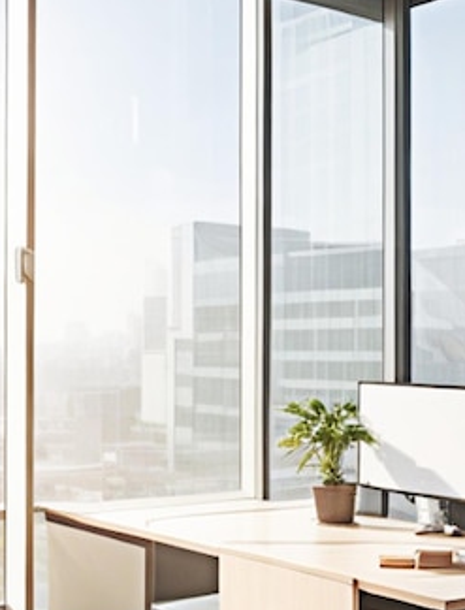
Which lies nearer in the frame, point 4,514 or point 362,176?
point 4,514

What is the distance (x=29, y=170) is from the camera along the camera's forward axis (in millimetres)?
3704

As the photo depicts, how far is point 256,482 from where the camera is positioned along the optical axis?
4219 mm

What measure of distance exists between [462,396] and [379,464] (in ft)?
1.34

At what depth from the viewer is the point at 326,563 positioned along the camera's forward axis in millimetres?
2838

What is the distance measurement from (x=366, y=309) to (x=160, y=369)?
105 cm

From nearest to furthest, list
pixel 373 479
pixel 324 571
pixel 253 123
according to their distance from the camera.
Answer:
pixel 324 571
pixel 373 479
pixel 253 123

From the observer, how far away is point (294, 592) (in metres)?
2.85

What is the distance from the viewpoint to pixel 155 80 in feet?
13.4

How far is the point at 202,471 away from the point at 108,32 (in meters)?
1.66

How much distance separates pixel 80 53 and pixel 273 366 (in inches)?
55.2

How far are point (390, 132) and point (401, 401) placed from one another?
5.15ft

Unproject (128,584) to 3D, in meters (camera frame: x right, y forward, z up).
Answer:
(-0.33, 3.43, -0.89)

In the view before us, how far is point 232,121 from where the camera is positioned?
14.2 feet

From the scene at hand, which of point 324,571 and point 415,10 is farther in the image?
point 415,10

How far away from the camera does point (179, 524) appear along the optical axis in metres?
3.45

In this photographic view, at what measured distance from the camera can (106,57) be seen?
398 centimetres

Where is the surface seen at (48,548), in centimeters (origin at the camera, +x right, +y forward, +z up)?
(-64, 372, -84)

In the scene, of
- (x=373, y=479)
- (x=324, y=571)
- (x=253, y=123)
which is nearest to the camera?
(x=324, y=571)

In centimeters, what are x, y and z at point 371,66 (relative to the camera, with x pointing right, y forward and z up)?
(59, 474, 102)

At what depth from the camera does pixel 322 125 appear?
4.54m

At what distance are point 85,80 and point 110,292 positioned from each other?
77cm

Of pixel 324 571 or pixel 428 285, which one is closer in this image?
pixel 324 571
